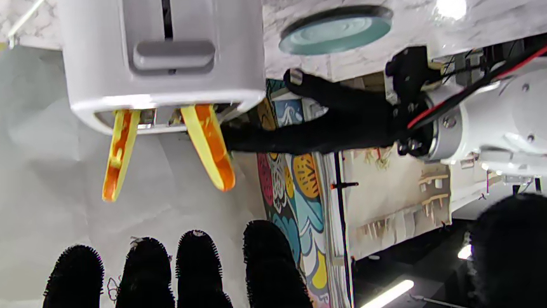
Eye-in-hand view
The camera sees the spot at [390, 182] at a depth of 333.6 cm.
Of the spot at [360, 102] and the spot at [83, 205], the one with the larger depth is the spot at [83, 205].
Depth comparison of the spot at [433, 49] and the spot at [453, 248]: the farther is the spot at [453, 248].
